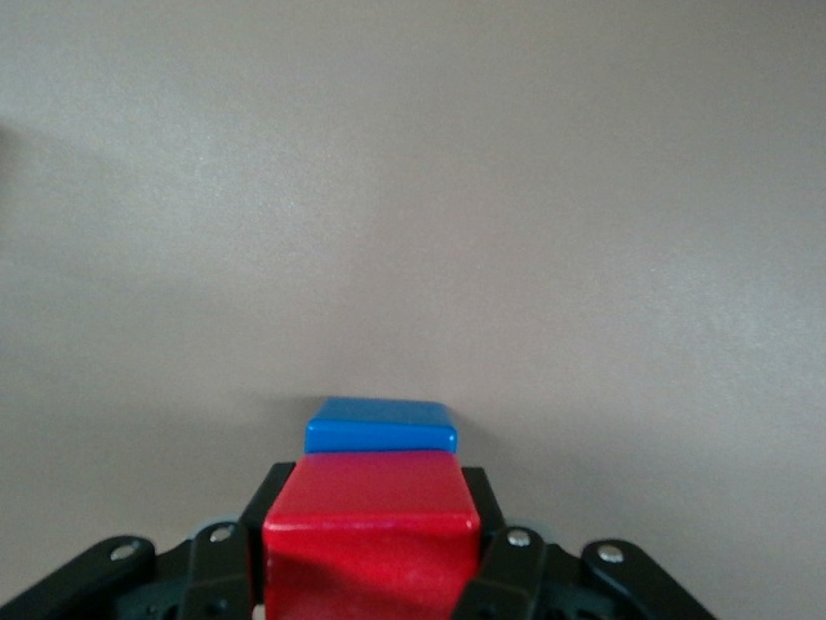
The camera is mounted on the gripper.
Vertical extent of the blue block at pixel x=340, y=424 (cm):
5
